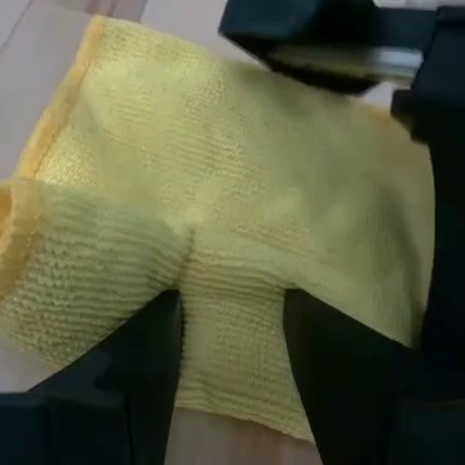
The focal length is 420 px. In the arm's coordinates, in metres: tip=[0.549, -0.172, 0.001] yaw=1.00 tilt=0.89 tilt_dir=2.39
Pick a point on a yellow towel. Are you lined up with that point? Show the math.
Yellow towel: pixel (229, 278)
Where the gripper would land if lowered straight down: (228, 309)
Offset right in the image ≈ -0.002 m
Offset up in the image ≈ 0.005 m
Image right, in the arm's axes = (cos(yaw), sin(yaw)) = (cos(1.00), sin(1.00)) = (0.540, 0.841)
Image up, in the arm's axes = (-sin(yaw), cos(yaw)) = (-0.841, 0.540)
Move = offset right × image right + offset up × image up = -0.002 × (0.540, 0.841) + 0.005 × (-0.841, 0.540) = (-0.005, 0.001) m
Goal = tip + move = (0.549, -0.172) + (-0.005, 0.001) = (0.544, -0.171) m
Distance to move = √((-0.005)² + 0.001²) = 0.005 m
Lined up (within 0.02 m)? 0.005 < 0.02, so yes
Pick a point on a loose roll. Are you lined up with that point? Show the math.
Loose roll: pixel (31, 253)
Where the gripper would land if lowered straight down: (228, 309)
Offset right in the image ≈ -0.048 m
Offset up in the image ≈ 0.002 m
Image right, in the arm's axes = (cos(yaw), sin(yaw)) = (cos(1.00), sin(1.00)) = (0.540, 0.841)
Image up, in the arm's axes = (-sin(yaw), cos(yaw)) = (-0.841, 0.540)
Move = offset right × image right + offset up × image up = -0.048 × (0.540, 0.841) + 0.002 × (-0.841, 0.540) = (-0.028, -0.039) m
Goal = tip + move = (0.549, -0.172) + (-0.028, -0.039) = (0.521, -0.211) m
Distance to move = √((-0.028)² + (-0.039)²) = 0.048 m
Lined up (within 0.02 m)? 0.048 ≥ 0.02, so no
